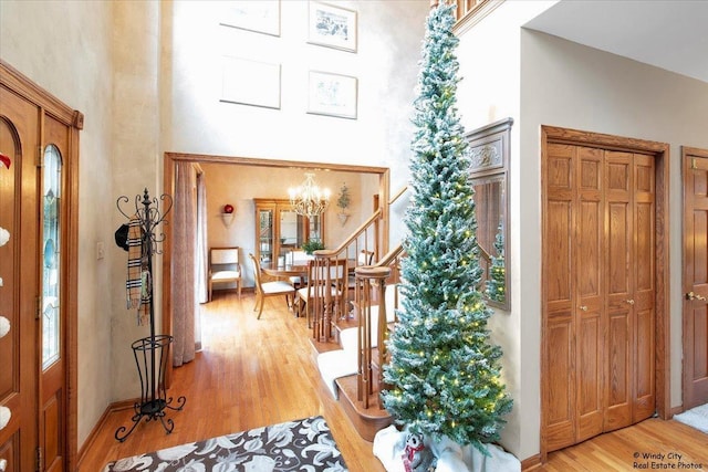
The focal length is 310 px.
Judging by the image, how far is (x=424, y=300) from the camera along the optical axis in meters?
1.87

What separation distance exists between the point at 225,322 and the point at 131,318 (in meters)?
2.32

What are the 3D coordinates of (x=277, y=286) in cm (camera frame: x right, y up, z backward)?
(-127, -84, -512)

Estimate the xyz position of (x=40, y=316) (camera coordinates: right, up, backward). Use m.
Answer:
(-1.62, -0.42, -1.61)

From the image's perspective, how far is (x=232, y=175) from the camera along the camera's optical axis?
689cm

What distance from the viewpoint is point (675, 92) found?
248 cm

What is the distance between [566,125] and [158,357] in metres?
3.71

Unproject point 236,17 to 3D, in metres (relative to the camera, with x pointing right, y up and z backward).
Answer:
(-1.16, 2.15, -3.04)

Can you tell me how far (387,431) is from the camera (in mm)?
2061

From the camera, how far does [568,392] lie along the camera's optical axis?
211 centimetres

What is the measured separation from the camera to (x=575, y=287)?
2.14m

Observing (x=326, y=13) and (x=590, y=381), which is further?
(x=326, y=13)

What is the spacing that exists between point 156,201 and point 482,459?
309cm

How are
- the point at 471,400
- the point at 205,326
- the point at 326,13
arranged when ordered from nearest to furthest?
the point at 471,400 < the point at 326,13 < the point at 205,326

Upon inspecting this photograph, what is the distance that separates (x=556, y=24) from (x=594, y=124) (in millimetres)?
711

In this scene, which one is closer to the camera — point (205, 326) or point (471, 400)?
point (471, 400)

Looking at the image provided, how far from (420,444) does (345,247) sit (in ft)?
6.70

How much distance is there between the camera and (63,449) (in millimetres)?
1863

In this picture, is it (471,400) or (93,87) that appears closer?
(471,400)

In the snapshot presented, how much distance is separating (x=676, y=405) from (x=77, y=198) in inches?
181

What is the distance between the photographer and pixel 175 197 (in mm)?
3105

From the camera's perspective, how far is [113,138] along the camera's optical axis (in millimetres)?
2549

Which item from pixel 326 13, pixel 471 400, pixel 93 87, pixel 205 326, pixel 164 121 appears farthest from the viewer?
pixel 205 326
